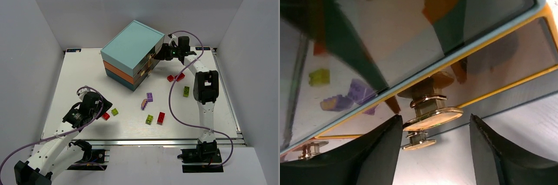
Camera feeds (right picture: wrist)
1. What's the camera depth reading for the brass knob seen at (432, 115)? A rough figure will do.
5 inches
